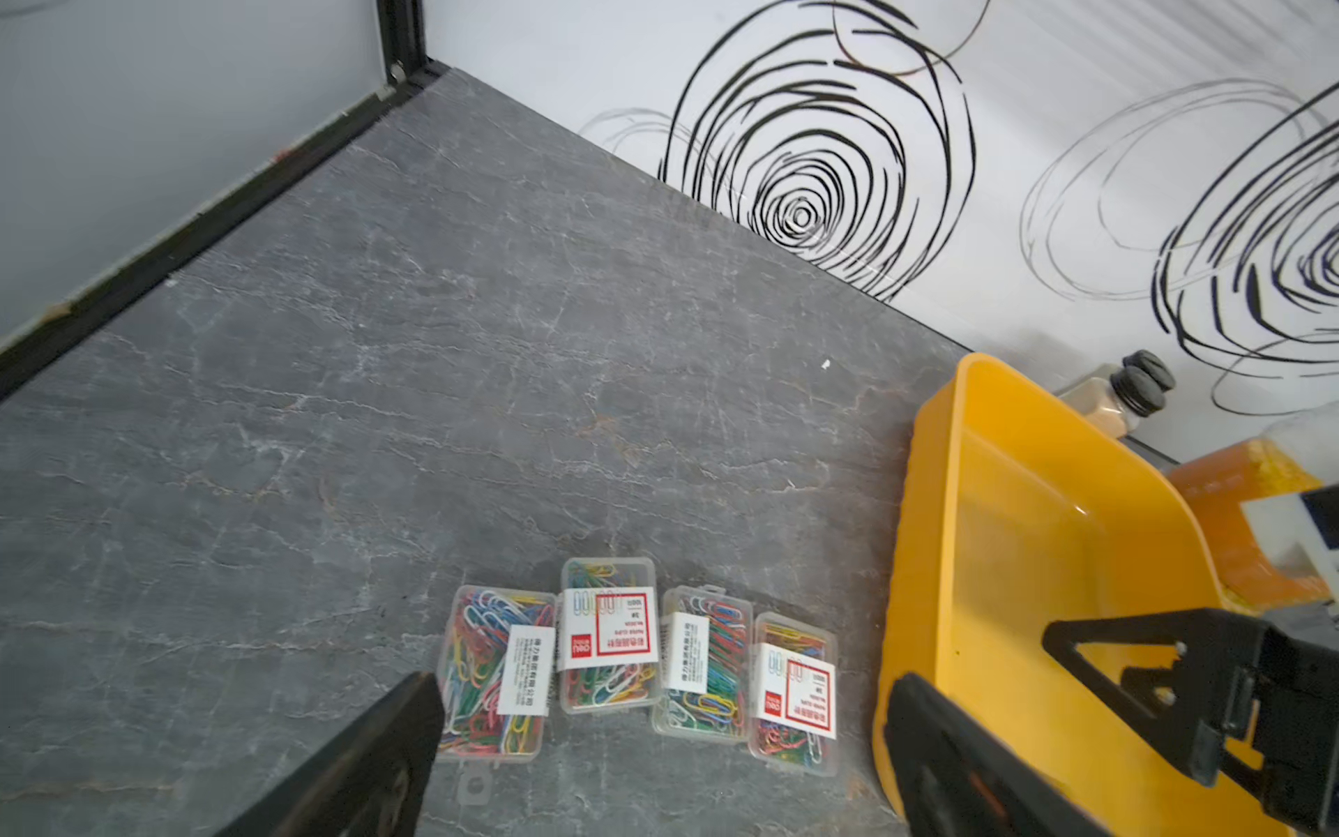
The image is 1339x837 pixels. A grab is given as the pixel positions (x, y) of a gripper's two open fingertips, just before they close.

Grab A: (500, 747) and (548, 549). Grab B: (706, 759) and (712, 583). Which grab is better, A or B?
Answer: B

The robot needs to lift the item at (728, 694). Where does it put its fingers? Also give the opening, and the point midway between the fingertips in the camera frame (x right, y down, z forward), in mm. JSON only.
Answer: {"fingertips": [[652, 749], [661, 565]], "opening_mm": 88, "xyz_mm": [-5, 119, 263]}

